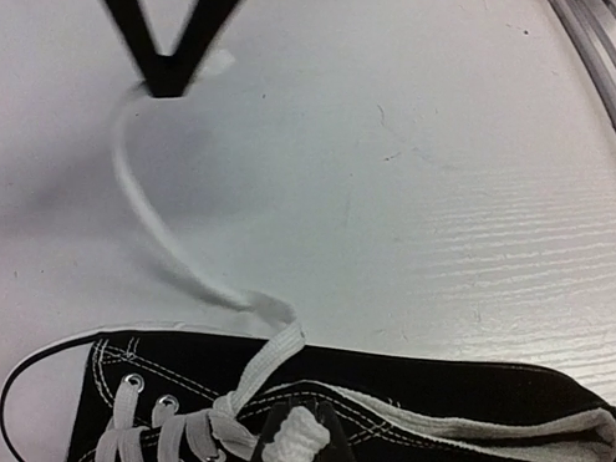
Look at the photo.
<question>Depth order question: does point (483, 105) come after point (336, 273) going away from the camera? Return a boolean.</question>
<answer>True</answer>
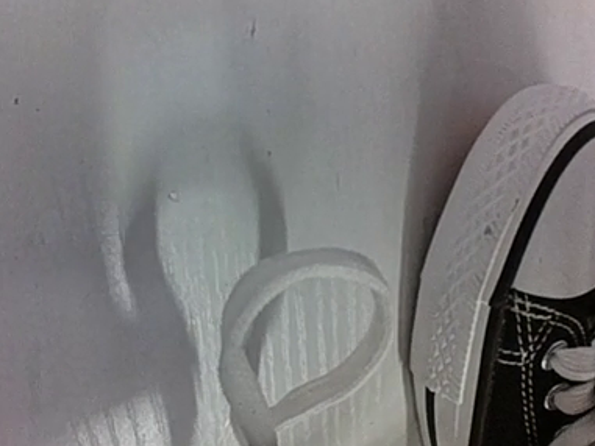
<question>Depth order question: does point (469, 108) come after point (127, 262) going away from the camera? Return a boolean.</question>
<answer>True</answer>
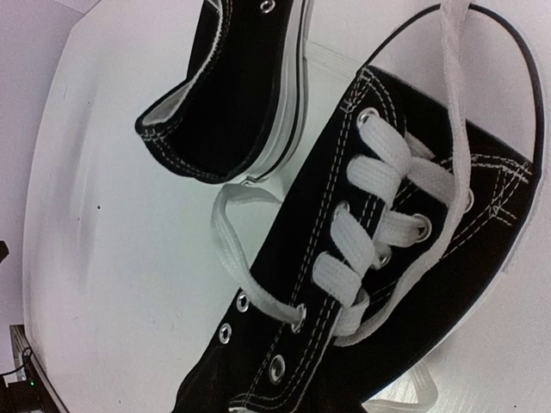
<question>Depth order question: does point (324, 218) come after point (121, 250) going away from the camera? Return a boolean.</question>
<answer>False</answer>
